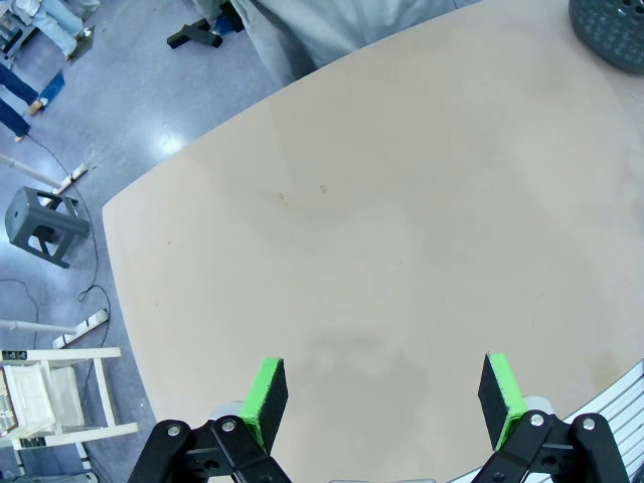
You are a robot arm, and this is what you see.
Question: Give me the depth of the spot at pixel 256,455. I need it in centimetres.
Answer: Somewhere near 8.2 centimetres.

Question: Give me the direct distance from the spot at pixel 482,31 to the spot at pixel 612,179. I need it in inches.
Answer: Straight line: 11.6 inches.

